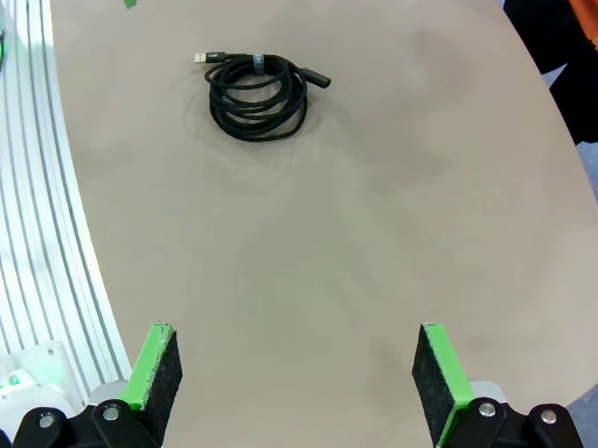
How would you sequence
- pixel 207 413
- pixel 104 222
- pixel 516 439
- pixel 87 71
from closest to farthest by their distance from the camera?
pixel 516 439 < pixel 207 413 < pixel 104 222 < pixel 87 71

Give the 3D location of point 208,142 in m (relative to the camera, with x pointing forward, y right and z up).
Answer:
(0.448, -0.097, 0.088)

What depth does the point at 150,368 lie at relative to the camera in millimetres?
113

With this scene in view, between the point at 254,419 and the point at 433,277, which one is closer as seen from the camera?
the point at 254,419

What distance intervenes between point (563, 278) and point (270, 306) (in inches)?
13.76

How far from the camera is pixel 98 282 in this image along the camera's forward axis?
558 millimetres

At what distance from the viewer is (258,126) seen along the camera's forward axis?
0.437 m

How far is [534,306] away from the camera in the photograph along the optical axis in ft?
1.435

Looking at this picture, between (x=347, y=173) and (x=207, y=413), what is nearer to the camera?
(x=207, y=413)

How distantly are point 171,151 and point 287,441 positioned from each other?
33.2 centimetres

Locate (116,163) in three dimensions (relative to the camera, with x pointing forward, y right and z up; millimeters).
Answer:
(439, -201, 67)

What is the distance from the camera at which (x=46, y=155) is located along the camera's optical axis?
584 mm

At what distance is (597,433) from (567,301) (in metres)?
1.429

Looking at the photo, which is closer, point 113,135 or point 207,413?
point 207,413

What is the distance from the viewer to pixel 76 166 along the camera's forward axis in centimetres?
43.6

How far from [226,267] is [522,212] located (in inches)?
13.45

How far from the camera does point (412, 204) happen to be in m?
0.448

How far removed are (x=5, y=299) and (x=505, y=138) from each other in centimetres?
74.0

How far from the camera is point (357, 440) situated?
405 millimetres

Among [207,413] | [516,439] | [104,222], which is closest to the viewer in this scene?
[516,439]

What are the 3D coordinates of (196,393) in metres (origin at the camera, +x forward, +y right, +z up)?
(0.404, -0.103, -0.173)

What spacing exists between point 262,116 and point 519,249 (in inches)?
12.73

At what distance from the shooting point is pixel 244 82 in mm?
461
